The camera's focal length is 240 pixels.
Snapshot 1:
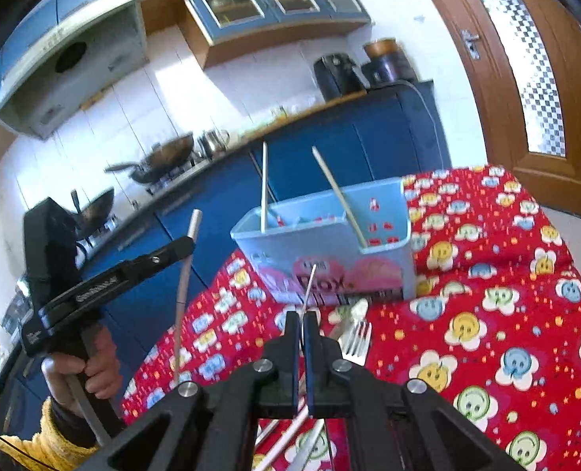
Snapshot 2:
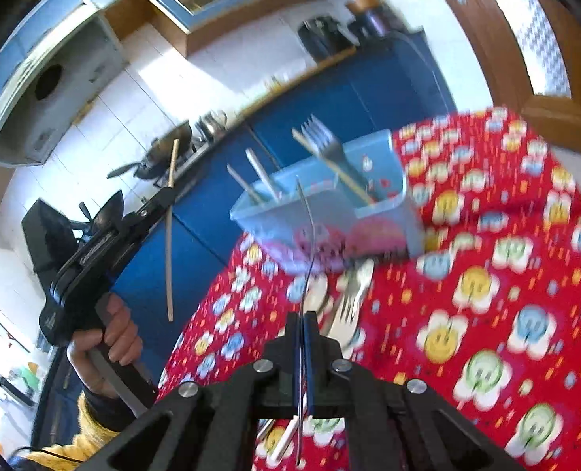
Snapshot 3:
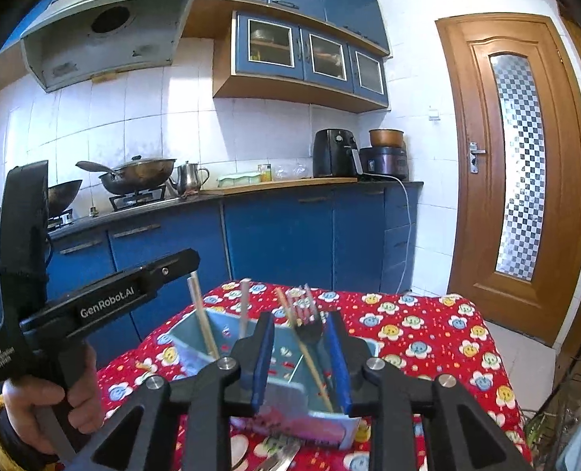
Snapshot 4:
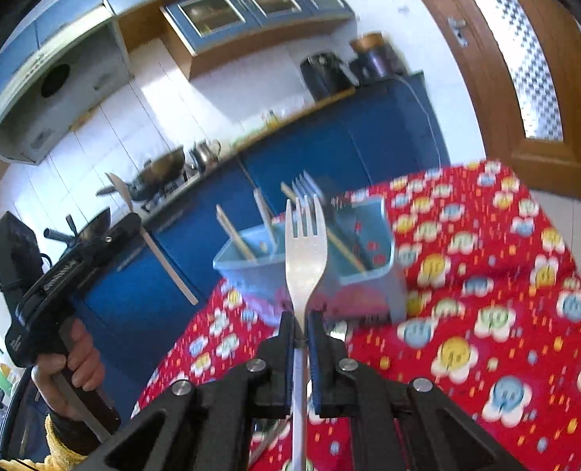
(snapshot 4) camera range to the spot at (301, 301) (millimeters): 119
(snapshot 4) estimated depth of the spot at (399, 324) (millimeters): 202
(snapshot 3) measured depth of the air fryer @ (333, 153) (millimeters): 1213
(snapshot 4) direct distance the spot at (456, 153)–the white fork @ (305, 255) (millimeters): 1636
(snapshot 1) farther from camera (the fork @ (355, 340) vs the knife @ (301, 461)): fork
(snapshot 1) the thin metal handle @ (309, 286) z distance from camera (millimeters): 248
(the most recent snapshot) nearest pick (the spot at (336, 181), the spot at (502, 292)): spot at (502, 292)
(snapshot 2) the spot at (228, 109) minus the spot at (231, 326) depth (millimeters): 833
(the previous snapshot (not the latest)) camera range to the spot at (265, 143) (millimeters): 1325
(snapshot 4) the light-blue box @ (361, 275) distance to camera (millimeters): 190
